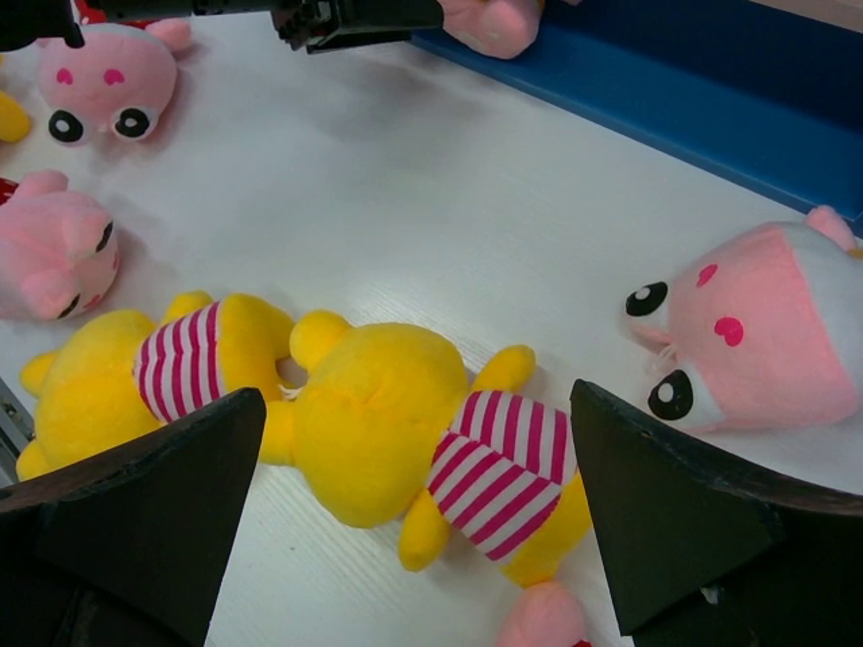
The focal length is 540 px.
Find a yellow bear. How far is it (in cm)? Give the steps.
Location: (391, 437)
Edges: (413, 571), (455, 350)
Span in the image = √((455 − 413)² + (571 − 350)²) = 225 px
True span ≈ 12.4 cm
Distance from the camera = focal length × true span ÷ span in the image = 540 × 12.4 ÷ 225 = 29.8 cm
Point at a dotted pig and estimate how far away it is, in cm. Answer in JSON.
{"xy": [115, 84], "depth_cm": 46.0}
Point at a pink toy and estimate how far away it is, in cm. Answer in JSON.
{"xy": [58, 239], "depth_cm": 39.1}
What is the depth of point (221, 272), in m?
0.438
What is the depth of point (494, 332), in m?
0.363
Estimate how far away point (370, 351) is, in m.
0.298
